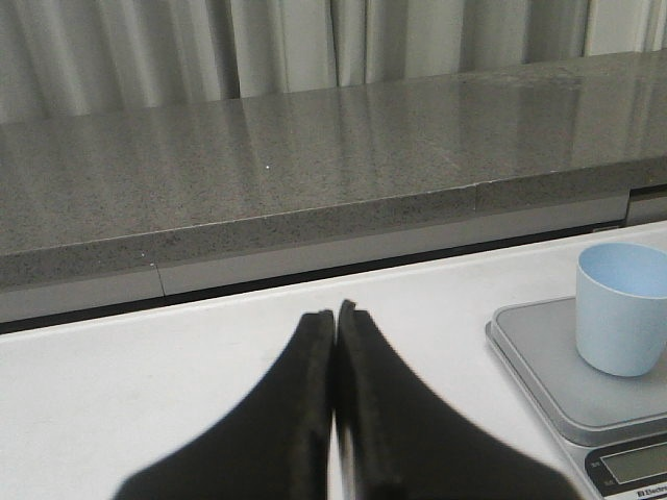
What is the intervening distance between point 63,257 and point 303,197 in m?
0.26

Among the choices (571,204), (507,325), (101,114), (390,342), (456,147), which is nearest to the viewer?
(507,325)

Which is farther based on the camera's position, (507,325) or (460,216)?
(460,216)

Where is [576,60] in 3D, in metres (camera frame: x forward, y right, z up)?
(1.202, 0.566, 0.387)

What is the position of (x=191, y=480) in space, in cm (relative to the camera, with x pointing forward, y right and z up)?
(5.8, -1.6, -2.8)

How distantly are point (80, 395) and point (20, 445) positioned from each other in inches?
2.34

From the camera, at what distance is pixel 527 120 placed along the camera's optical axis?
2.641ft

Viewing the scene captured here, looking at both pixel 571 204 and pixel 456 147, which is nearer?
pixel 571 204

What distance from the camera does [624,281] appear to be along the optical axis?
0.40 m

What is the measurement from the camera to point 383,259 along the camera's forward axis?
624 mm

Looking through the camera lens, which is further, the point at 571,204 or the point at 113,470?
the point at 571,204

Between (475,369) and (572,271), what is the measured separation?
20.9 cm

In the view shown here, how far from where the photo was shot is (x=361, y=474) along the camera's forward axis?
6.8cm

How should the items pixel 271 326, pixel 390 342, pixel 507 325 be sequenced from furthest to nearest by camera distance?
pixel 271 326
pixel 390 342
pixel 507 325

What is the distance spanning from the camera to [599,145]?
0.68 metres

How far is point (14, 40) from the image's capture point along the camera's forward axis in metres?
0.98

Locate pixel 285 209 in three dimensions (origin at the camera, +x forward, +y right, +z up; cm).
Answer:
(57.0, -5.5, 1.9)

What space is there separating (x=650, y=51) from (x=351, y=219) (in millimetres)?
1068

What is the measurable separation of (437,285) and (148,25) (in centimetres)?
80.7

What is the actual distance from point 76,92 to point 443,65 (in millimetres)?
793

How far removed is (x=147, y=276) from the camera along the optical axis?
56.7cm

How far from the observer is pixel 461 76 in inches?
45.34

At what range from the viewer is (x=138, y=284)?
56.9 centimetres
